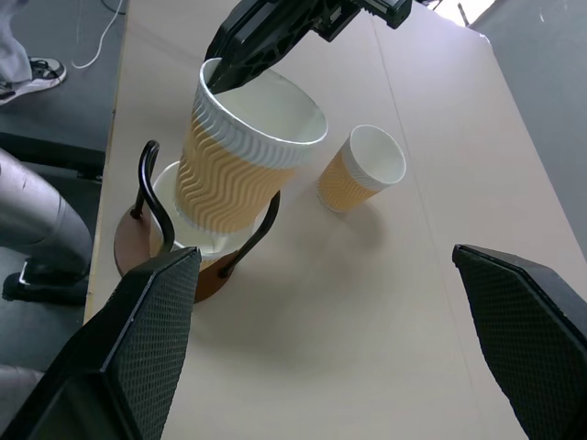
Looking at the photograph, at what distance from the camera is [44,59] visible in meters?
1.000

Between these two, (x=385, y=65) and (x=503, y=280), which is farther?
(x=385, y=65)

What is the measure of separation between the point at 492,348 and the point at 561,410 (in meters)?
0.021

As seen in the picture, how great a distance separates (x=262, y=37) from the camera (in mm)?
182

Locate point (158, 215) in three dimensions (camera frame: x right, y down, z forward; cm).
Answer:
(-7.2, -0.2, 20.0)

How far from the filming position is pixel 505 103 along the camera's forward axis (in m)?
0.757

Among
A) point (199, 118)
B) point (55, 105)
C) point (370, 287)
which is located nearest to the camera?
point (199, 118)

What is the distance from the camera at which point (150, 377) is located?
0.222 feet

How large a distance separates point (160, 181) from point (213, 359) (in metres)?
0.153

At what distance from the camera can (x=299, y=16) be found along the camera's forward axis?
0.185 m

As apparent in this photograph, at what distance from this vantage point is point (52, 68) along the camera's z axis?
100.9 centimetres

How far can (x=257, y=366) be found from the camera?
31.2 cm

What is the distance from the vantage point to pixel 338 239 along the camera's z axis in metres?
0.407

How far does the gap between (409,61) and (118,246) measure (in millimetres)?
567

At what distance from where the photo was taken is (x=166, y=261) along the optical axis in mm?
84

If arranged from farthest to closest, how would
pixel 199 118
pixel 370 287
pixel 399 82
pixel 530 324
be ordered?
pixel 399 82, pixel 370 287, pixel 199 118, pixel 530 324

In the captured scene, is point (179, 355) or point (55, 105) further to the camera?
point (55, 105)

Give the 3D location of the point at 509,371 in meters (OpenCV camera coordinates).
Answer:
(0.047, 0.032, 0.077)

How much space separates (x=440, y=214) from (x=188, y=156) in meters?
0.407

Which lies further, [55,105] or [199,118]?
[55,105]

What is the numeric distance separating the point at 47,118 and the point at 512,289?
1198 millimetres

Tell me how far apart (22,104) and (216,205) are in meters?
1.072

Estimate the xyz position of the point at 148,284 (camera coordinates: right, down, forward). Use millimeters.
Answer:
(-28, 13, 72)
